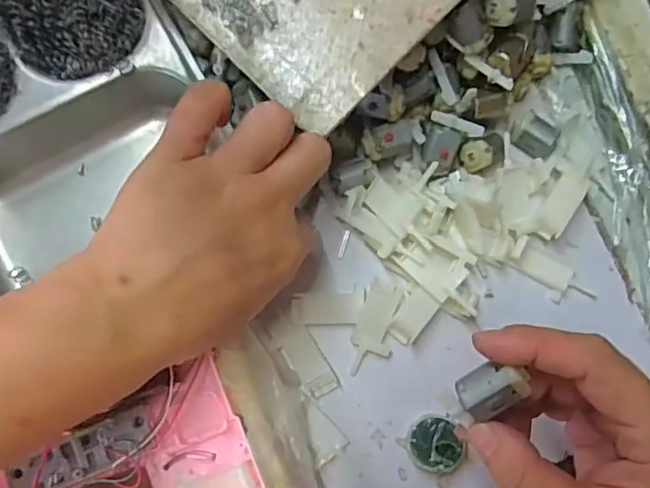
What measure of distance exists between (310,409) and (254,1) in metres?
0.218

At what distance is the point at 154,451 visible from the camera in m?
0.305

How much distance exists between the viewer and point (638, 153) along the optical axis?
1.117 ft

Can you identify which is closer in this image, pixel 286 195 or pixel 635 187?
pixel 286 195

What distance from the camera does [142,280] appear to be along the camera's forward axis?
0.240 meters

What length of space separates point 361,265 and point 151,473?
167 millimetres

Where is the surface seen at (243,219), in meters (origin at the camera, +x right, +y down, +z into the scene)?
(-0.034, -0.009, 0.254)

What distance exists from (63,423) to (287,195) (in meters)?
0.131

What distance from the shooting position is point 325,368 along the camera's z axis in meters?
0.331

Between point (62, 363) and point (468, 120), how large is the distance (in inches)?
9.63

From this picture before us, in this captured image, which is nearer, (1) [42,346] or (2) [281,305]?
(1) [42,346]

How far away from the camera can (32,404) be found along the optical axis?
0.697 feet

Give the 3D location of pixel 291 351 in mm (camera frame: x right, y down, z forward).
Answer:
(-19, 65, 333)

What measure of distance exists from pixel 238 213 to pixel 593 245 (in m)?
0.224

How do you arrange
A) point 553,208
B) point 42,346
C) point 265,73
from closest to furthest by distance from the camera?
1. point 42,346
2. point 265,73
3. point 553,208

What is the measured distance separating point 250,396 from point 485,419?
13.3 cm

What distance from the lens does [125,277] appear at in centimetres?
23.8

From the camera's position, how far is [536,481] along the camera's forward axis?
0.194 m

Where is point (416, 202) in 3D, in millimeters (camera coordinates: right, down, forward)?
(54, -22, 330)

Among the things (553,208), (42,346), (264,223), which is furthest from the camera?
(553,208)

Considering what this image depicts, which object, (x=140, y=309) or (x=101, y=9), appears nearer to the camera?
(x=140, y=309)

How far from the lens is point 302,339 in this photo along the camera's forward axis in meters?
0.334

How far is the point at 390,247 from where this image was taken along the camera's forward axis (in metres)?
0.325
